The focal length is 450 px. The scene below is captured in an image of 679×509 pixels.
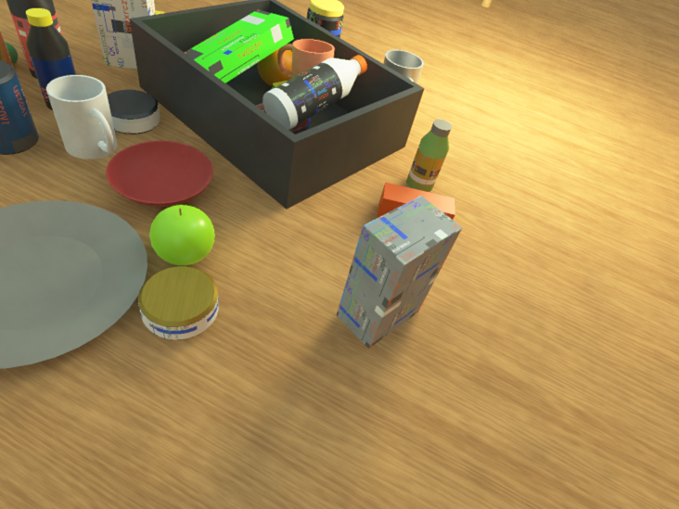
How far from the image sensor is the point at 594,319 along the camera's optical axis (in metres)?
0.645

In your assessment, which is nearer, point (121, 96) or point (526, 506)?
point (526, 506)

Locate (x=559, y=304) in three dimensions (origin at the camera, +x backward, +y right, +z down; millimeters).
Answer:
(-652, 320, 73)

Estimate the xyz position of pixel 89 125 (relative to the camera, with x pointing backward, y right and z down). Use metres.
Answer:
(-0.647, -0.353, -0.182)

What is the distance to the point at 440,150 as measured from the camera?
0.712 meters

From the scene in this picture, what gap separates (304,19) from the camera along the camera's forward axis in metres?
0.876

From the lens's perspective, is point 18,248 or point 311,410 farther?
point 18,248

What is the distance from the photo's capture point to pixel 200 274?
53.4 centimetres

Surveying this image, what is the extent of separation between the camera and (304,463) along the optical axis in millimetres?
446

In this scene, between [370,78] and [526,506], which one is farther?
[370,78]

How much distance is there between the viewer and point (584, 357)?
1.954 ft

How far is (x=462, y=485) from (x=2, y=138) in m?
0.734

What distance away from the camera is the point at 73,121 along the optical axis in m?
0.636

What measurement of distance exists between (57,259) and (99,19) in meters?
0.494

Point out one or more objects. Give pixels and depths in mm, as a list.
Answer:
- box (395, 268): 444 mm
- bottle (47, 50): 675 mm
- can (2, 109): 612 mm

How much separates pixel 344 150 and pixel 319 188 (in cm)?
7.1

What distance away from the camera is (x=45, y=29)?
0.666 meters

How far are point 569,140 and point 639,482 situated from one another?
2.403 ft
